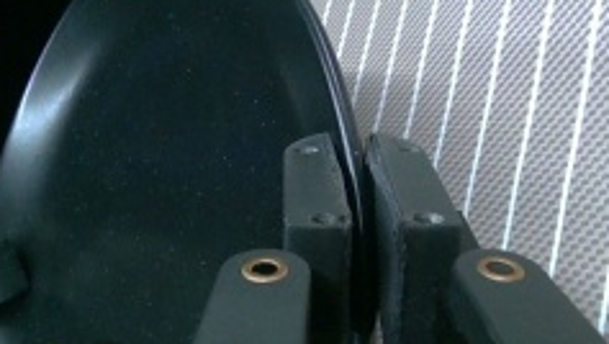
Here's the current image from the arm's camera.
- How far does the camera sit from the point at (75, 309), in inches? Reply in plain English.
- In camera coordinates, the point at (75, 309) has a depth of 8.2 in.
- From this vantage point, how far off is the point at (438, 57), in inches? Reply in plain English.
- Measured from the camera, the point at (438, 57) is 6.8 in away.
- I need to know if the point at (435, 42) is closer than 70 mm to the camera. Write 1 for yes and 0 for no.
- 0
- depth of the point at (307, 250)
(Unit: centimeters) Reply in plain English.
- Relative to the camera, the point at (307, 250) sits at a depth of 7.7 cm.
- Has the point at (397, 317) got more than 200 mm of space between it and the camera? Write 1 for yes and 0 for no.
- 0
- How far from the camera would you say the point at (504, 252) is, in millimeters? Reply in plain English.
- Looking through the camera, the point at (504, 252) is about 74 mm away.
